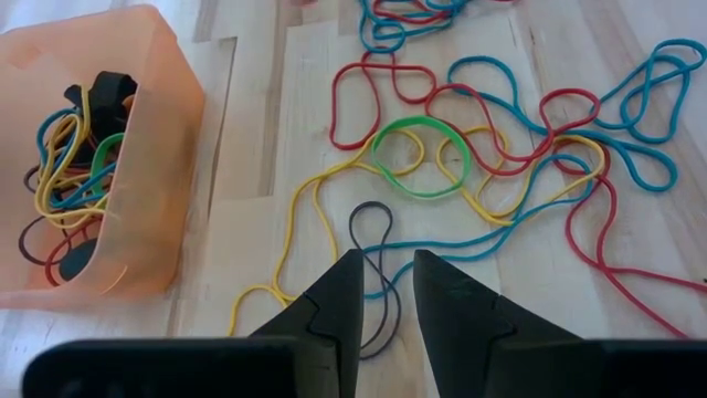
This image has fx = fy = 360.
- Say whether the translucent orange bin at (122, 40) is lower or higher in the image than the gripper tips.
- higher
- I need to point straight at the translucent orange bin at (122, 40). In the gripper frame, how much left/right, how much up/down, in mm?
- 174 mm to the left; 77 mm up
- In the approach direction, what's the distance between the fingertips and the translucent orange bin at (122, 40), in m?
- 0.173 m
